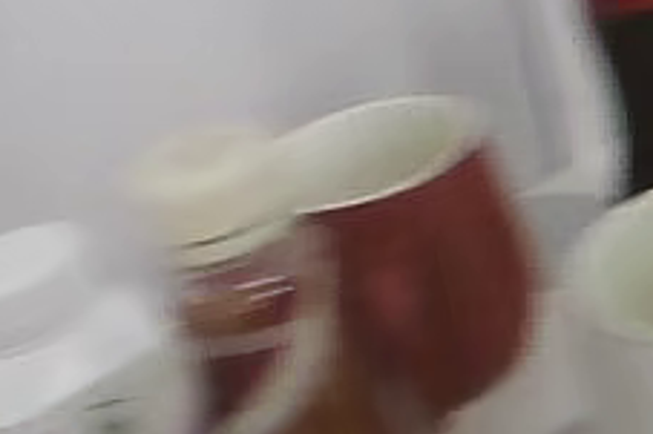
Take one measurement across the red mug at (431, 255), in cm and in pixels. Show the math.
Physical size ~ 10.9 cm
Opposite edges: (372, 105), (485, 391)
Size in pixels = sqrt((485 - 372)**2 + (391 - 105)**2) = 308 px
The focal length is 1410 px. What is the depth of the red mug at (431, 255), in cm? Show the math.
Depth = focal length * physical size / size in pixels = 1410 * 10.9 / 308 = 49.9 cm
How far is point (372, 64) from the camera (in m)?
0.55
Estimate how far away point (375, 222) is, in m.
0.44
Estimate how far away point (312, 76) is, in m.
0.53
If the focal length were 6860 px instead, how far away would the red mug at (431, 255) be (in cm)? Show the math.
Depth = focal length * physical size / size in pixels = 6860 * 10.9 / 308 = 242.8 cm
